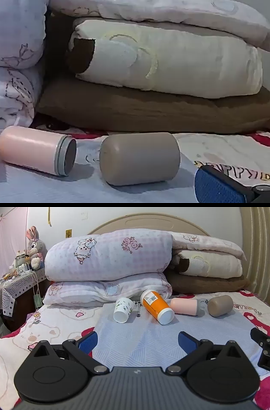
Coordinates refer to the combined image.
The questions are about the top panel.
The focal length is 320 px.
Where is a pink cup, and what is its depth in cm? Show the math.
Position in the image: (37, 149)
Opposite edges: (33, 170), (40, 129)
Span in the image = sqrt((40 - 33)^2 + (170 - 129)^2) = 42 px
Physical span: about 6.1 cm
Distance = focal length * physical span / span in the image = 320 * 6.1 / 42 = 46.5 cm
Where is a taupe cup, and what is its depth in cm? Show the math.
Position in the image: (140, 157)
Opposite edges: (99, 161), (181, 156)
Span in the image = sqrt((181 - 99)^2 + (161 - 156)^2) = 82 px
Physical span: about 12.0 cm
Distance = focal length * physical span / span in the image = 320 * 12.0 / 82 = 46.8 cm
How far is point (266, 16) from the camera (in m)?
1.192
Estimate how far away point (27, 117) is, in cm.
60.8
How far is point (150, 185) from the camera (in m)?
0.457
